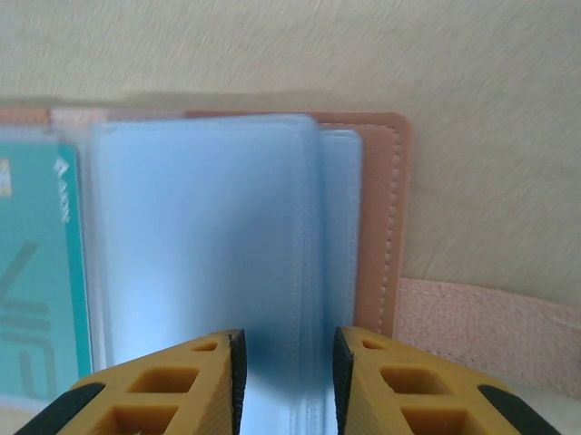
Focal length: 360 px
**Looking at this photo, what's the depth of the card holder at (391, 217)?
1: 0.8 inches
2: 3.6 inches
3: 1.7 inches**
2

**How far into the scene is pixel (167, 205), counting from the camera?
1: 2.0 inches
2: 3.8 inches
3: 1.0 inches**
2

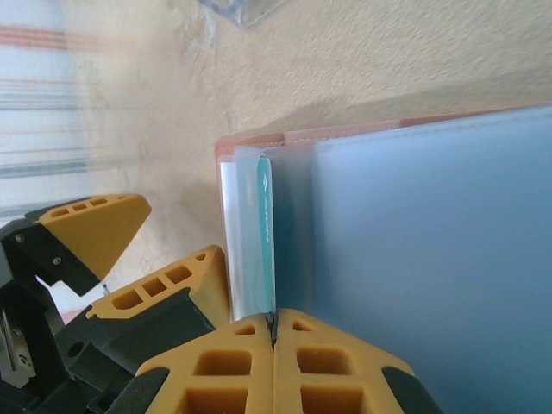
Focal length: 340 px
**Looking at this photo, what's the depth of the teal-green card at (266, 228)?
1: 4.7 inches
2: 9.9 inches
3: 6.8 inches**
1

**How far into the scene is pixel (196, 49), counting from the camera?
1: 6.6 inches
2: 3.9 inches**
1

